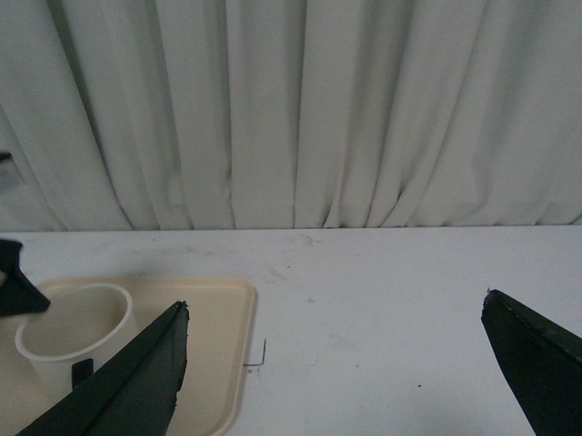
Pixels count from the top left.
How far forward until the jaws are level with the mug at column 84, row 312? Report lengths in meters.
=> approximately 0.205 m
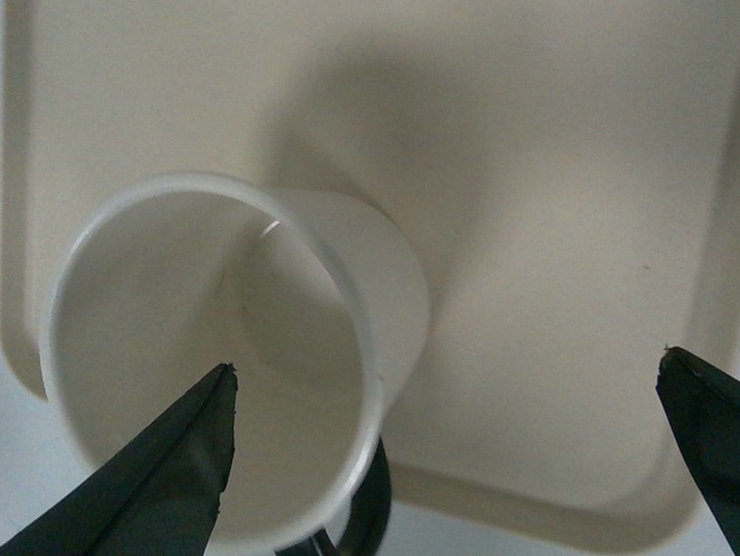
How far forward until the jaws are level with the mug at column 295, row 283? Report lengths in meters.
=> approximately 0.099 m
